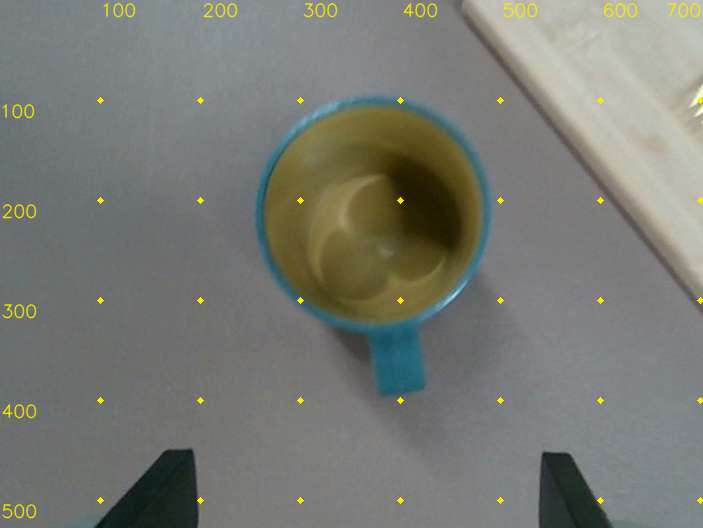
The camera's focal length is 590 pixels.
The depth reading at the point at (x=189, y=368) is 30 centimeters.
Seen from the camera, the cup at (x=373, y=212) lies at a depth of 30 centimeters.
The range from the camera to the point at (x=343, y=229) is 30 centimeters.
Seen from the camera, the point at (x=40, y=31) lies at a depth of 33 centimeters.
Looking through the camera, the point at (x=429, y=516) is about 28 centimeters away.
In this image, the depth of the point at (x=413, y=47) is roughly 31 centimeters.
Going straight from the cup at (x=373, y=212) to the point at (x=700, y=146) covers 17 centimeters.
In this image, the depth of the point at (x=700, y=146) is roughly 28 centimeters.
